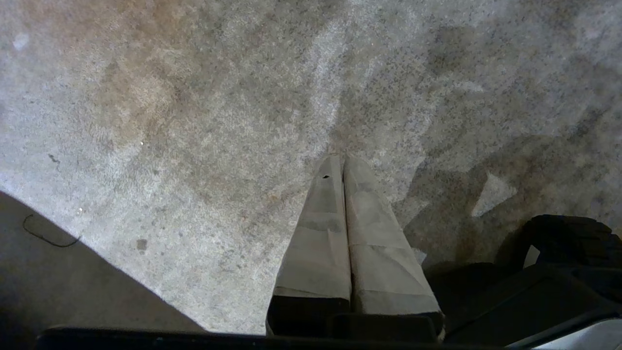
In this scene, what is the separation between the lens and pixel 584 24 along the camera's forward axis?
40.0 centimetres

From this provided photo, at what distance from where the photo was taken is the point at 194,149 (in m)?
0.48

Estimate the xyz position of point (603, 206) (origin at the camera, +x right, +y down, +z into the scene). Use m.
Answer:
(0.443, 0.039, 0.471)

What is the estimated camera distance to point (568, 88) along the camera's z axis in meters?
0.42

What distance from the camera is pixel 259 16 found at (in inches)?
16.40

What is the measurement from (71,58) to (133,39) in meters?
0.10

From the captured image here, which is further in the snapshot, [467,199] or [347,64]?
[467,199]

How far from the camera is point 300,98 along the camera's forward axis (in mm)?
446

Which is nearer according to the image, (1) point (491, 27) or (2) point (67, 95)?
(1) point (491, 27)

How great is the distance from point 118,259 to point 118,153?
196 mm

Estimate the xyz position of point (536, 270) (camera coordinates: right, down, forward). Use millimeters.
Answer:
(227, 90, 312)

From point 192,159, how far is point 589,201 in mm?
605

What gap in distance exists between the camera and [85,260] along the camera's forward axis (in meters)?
0.55

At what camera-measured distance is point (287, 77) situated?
0.44 m

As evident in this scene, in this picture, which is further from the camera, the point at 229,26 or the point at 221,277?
the point at 221,277

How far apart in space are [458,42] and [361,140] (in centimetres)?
18.0

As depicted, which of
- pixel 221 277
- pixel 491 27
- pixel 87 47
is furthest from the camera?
pixel 221 277

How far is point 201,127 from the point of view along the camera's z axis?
0.47 meters

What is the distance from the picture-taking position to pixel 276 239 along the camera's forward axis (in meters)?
0.52

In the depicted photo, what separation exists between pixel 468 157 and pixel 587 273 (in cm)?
20.0

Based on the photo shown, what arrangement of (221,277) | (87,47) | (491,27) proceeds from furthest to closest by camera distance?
(221,277)
(87,47)
(491,27)

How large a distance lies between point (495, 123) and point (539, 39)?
116 mm

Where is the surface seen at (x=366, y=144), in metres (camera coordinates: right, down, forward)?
(0.082, -0.053, 0.461)
